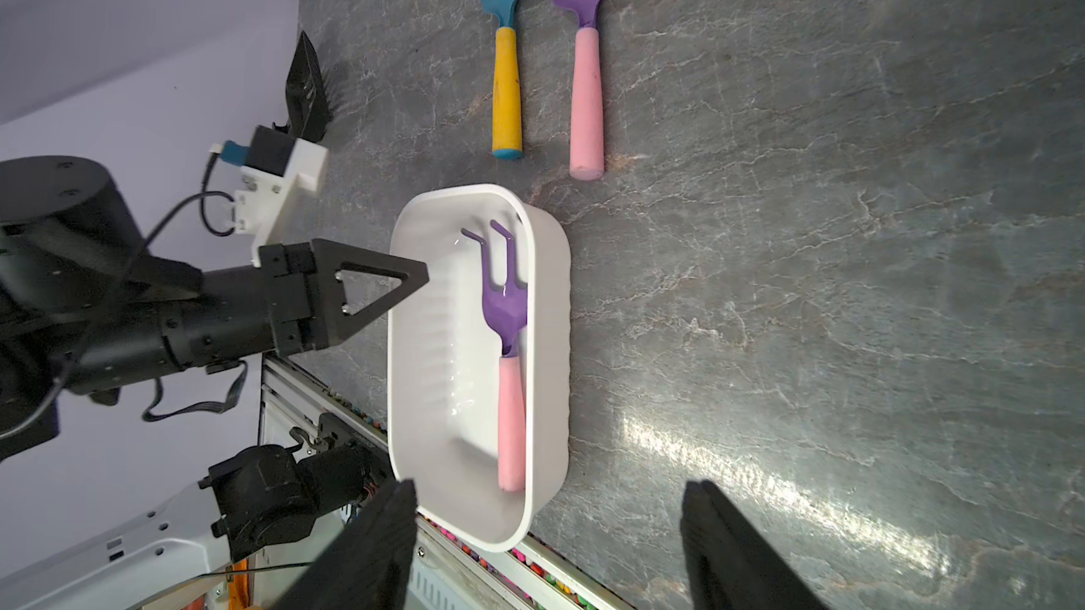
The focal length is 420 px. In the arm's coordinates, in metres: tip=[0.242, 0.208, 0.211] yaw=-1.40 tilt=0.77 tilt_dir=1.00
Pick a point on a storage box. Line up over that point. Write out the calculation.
Storage box: at (442, 360)
Going straight down, the gripper lands at: (737, 368)
Offset right in the image ≈ -0.253 m
Offset up in the image ≈ -0.019 m
Image right, in the arm's axes = (cos(yaw), sin(yaw)) = (cos(-1.40), sin(-1.40)) = (0.170, -0.985)
Image up, in the arm's axes = (-sin(yaw), cos(yaw)) = (0.985, 0.170)
Move = offset right × image right + offset up × image up = -0.253 × (0.170, -0.985) + (-0.019) × (0.985, 0.170) = (-0.062, 0.246) m
Target = tip + move = (0.242, 0.208) + (-0.062, 0.246) = (0.180, 0.454) m
Distance to move = √((-0.062)² + 0.246²) = 0.254 m
Lined up before moving (within 0.02 m)? 0.254 ≥ 0.02, so no
